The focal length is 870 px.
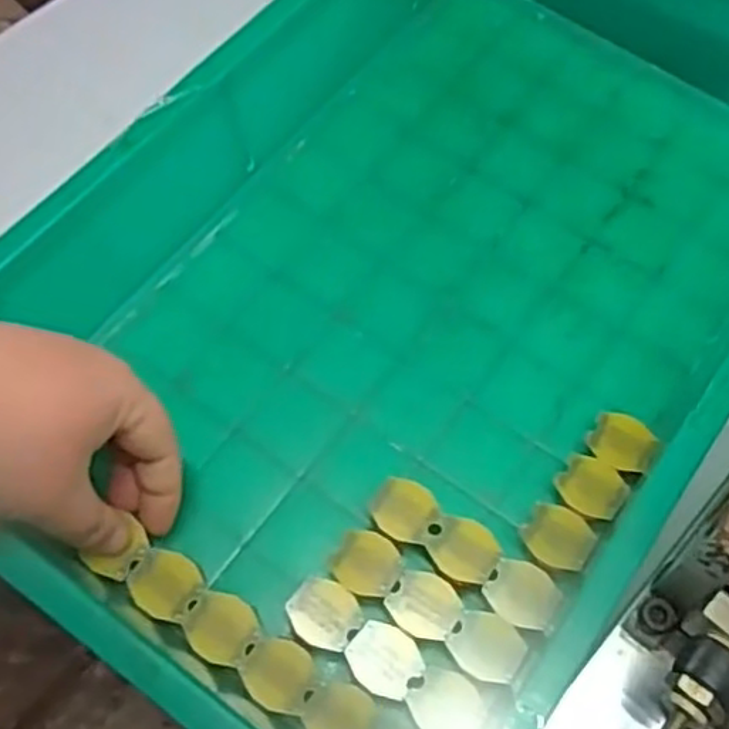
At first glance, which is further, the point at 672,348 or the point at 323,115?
the point at 323,115

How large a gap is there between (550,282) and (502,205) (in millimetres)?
53

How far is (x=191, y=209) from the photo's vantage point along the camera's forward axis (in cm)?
45.1

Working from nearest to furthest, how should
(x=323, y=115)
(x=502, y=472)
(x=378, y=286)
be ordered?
(x=502, y=472) < (x=378, y=286) < (x=323, y=115)

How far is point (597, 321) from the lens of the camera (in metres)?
0.432

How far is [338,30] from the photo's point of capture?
46.8 cm

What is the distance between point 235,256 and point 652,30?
27.0 centimetres

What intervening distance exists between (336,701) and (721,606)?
15.8cm

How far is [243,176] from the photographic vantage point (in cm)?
47.0

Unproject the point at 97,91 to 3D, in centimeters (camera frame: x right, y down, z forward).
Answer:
(-15.5, -16.0, 53.1)

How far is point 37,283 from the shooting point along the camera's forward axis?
1.287 ft

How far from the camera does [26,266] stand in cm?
38.3

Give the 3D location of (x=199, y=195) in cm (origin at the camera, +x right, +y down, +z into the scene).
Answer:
(-8.2, -8.5, 45.1)

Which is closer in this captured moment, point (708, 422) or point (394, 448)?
point (708, 422)

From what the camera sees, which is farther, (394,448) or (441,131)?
(441,131)

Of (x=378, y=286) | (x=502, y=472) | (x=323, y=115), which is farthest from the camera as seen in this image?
(x=323, y=115)

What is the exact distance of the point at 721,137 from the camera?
47.5 centimetres

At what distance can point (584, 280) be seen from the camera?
0.444m

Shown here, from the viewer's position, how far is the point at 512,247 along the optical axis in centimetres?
45.2

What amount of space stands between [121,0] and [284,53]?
16.0 centimetres

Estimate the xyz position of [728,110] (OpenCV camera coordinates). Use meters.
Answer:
(0.209, -0.146, 0.481)

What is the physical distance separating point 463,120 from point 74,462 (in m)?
0.289

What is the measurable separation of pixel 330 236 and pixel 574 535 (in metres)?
0.201
